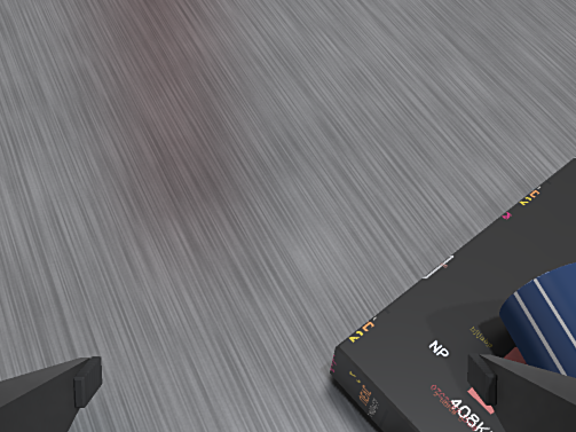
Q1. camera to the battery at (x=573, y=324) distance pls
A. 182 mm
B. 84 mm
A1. A

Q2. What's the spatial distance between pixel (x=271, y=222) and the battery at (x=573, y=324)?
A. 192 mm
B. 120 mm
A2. B

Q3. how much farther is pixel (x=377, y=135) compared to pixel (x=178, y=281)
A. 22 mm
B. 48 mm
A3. B

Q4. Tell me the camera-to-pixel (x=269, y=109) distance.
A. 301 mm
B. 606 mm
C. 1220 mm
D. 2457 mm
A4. A

